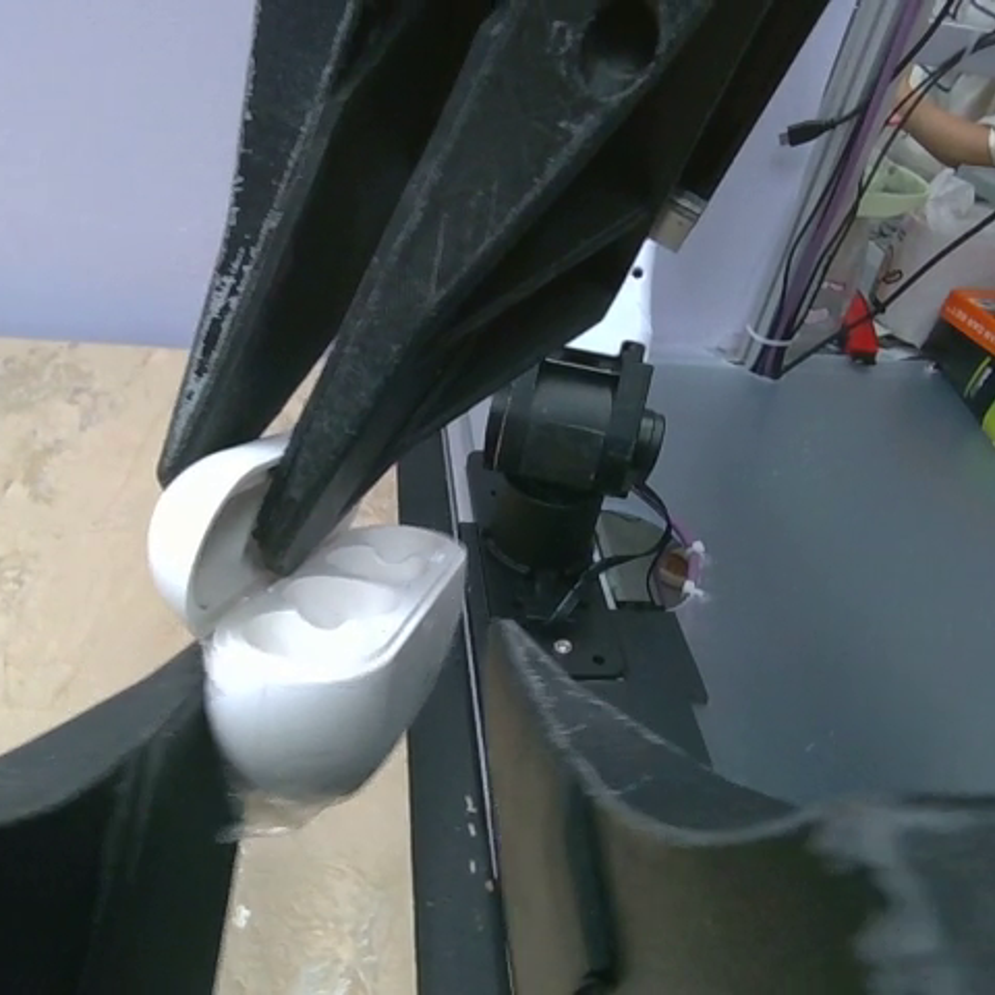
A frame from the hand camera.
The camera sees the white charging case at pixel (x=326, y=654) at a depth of 4.0 inches.
